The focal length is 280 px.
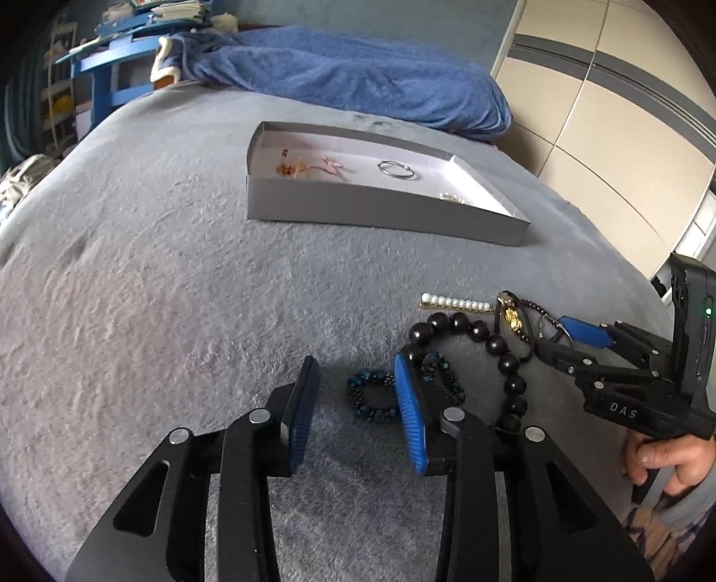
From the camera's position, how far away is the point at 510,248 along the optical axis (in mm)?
278

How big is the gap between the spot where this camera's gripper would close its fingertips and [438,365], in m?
0.04

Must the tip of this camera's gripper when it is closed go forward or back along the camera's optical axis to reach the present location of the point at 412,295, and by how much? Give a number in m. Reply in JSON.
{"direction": "forward", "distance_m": 0.047}

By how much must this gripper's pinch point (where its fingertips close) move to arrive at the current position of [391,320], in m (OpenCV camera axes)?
(0.020, -0.021, 0.028)

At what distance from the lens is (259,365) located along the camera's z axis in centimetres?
11.9

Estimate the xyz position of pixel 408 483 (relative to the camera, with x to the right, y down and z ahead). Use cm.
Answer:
(2.1, 7.9, 9.5)

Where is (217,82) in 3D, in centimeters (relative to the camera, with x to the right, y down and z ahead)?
(-46.6, -71.0, 62.0)

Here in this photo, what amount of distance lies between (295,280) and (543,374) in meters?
0.18

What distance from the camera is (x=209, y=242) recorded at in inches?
6.50

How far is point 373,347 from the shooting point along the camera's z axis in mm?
142

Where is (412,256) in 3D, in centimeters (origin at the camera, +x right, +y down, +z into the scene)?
(4.2, -3.1, 20.9)

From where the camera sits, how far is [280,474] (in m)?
0.06

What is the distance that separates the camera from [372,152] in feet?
1.14

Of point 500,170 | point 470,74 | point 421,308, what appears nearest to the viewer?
point 421,308

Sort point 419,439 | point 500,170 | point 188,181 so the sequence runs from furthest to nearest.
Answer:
1. point 500,170
2. point 188,181
3. point 419,439

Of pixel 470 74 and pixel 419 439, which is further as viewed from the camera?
pixel 470 74

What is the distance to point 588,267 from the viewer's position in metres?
0.34

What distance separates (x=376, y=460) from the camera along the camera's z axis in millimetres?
101

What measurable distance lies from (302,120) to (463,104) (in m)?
0.71

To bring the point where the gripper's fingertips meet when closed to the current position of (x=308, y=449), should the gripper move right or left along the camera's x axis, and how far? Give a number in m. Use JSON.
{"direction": "left", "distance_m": 0.020}

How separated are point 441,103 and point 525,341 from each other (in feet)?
3.22

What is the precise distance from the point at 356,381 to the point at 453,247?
0.544ft

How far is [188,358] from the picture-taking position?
109 millimetres

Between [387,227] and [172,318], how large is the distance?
17.4 centimetres

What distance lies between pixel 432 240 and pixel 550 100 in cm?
175.8

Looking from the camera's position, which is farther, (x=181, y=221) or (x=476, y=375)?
(x=181, y=221)

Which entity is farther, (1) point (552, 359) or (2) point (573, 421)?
(1) point (552, 359)
